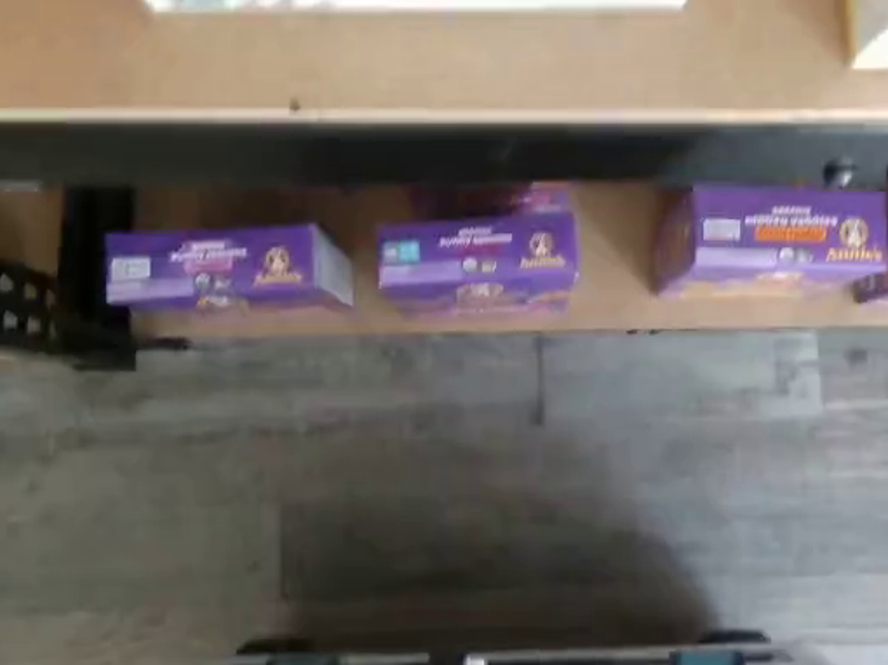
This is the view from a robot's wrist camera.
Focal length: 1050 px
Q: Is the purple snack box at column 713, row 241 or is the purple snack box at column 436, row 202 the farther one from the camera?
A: the purple snack box at column 436, row 202
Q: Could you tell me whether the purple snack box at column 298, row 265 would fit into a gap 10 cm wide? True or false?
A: true
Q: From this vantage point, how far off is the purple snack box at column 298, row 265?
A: 72.4 cm
